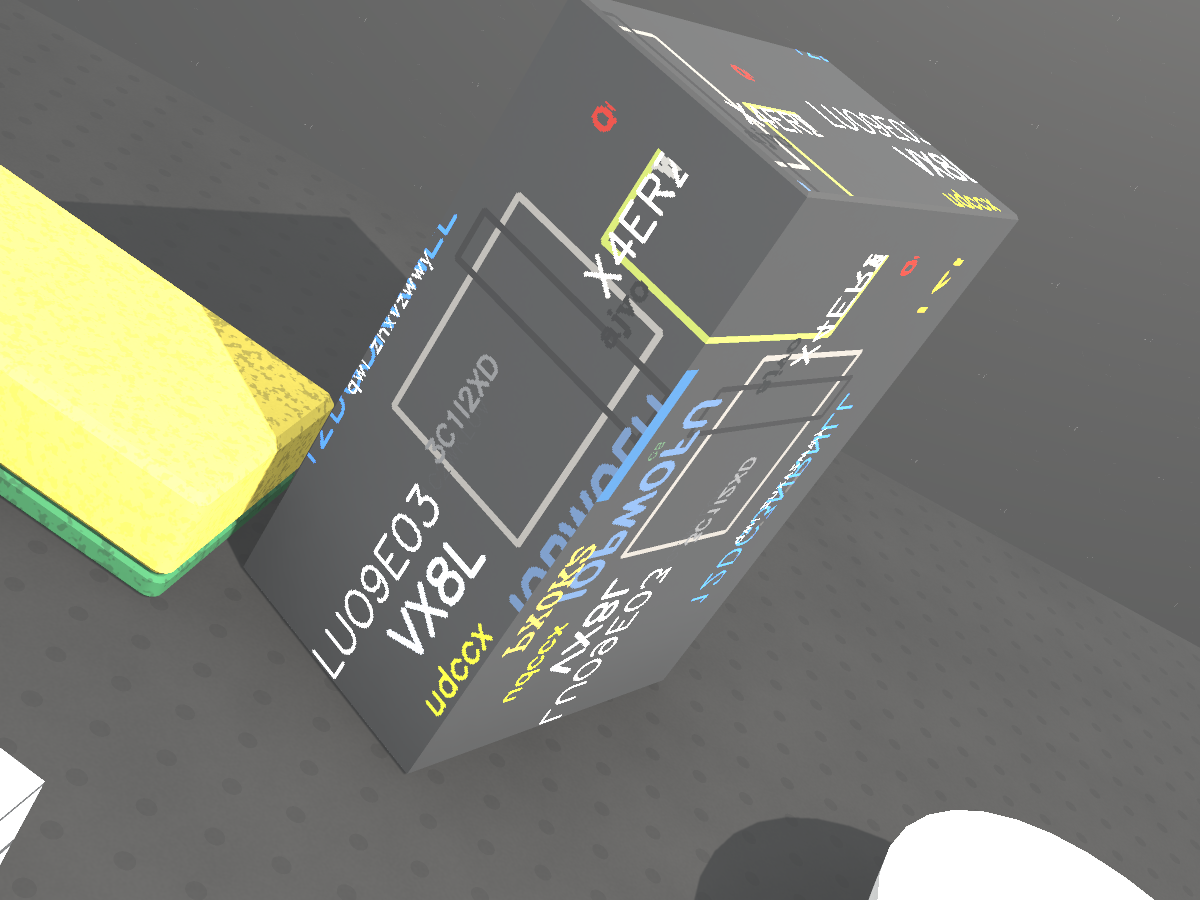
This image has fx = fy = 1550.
> Of the box seen at x=612, y=375 and point x=361, y=695, is the latter farther from the camera?
Yes.
> Order point x=180, y=847 and point x=557, y=652 by distance to the camera: which is closest? Reply in plain English.
That's point x=180, y=847.
> Does the gap between the lens and point x=510, y=527 exceed 63cm?
No.
